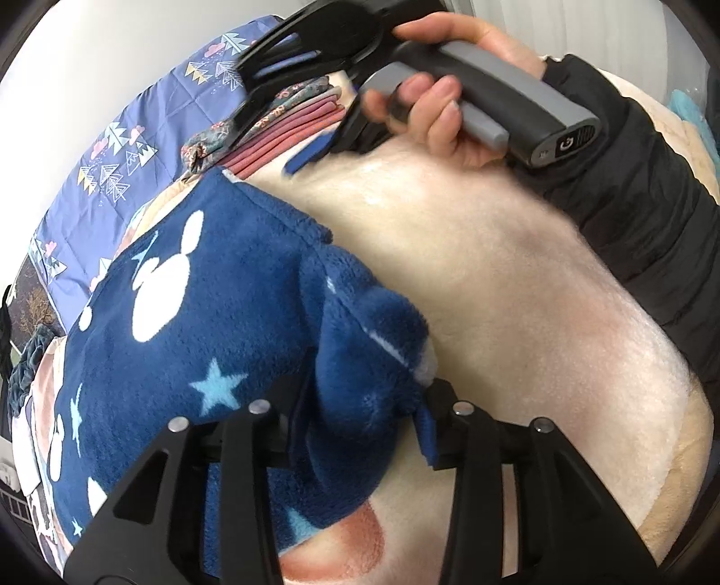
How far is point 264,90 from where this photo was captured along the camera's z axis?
5.41 inches

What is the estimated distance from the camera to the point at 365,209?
0.615 ft

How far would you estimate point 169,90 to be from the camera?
663 mm

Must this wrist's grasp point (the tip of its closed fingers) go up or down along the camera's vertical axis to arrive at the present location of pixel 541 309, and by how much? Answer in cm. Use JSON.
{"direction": "up", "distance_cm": 2.3}

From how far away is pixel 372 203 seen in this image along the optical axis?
18.8 cm

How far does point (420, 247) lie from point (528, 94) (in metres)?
0.104

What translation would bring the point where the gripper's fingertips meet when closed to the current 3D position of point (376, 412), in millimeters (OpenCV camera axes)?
(6, 7, -46)

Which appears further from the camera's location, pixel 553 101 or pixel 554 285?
pixel 554 285

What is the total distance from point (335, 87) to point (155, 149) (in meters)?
0.866

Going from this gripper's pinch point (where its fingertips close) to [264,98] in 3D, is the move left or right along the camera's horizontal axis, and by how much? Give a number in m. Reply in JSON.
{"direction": "left", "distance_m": 0.062}

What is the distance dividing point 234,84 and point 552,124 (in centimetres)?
113.1

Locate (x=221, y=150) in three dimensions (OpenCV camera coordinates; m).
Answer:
(-0.163, -0.160, 0.268)

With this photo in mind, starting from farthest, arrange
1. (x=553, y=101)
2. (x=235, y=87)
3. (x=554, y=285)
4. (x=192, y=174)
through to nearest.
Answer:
(x=235, y=87) > (x=192, y=174) > (x=554, y=285) > (x=553, y=101)

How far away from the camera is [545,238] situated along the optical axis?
13.0 centimetres

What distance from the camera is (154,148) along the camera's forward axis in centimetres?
70.2

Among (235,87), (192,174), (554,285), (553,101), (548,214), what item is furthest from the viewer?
(235,87)

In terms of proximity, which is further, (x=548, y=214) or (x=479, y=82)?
(x=548, y=214)

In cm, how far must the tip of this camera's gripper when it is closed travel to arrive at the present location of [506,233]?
10.6

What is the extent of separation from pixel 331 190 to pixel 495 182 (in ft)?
0.411

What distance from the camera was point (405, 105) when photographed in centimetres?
12.7

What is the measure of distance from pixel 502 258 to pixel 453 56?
0.115 meters

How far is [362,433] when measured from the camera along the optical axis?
87 mm

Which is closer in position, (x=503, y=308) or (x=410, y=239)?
(x=503, y=308)

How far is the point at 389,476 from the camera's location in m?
0.099

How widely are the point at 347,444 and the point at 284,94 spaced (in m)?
0.347

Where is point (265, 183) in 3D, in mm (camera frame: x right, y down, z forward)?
(-101, -109, 269)

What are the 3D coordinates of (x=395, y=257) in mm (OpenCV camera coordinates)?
(20, -16, 158)
